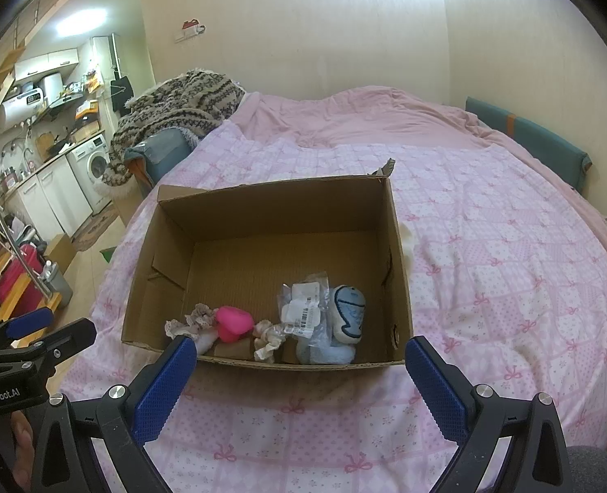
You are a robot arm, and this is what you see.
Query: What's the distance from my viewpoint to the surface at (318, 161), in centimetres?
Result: Roughly 76 cm.
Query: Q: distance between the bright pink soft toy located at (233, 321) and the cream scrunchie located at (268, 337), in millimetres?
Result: ~46 mm
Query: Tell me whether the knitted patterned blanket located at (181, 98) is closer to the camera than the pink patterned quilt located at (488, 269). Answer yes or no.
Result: no
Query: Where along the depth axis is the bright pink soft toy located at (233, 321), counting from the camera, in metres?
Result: 0.26 m from the camera.
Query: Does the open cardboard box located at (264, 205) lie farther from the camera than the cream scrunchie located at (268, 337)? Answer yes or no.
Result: yes
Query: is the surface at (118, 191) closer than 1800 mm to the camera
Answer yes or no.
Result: yes
